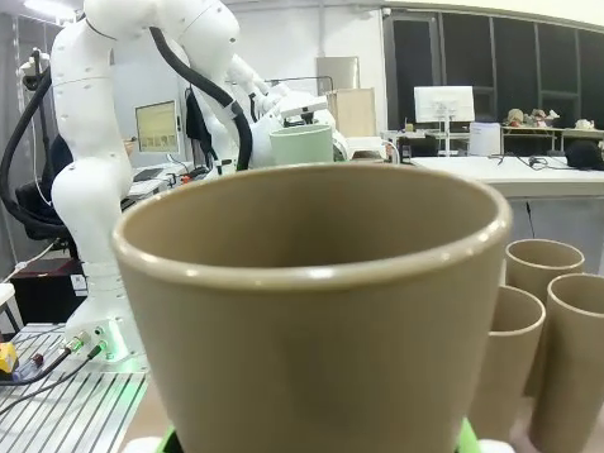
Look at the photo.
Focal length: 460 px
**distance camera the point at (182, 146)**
331 cm

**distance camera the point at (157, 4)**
70 cm

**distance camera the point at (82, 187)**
68 cm

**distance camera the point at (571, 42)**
525 cm

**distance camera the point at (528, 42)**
546 cm

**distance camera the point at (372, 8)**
572 cm

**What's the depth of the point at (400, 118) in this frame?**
615 cm

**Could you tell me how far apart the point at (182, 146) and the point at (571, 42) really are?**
549 cm

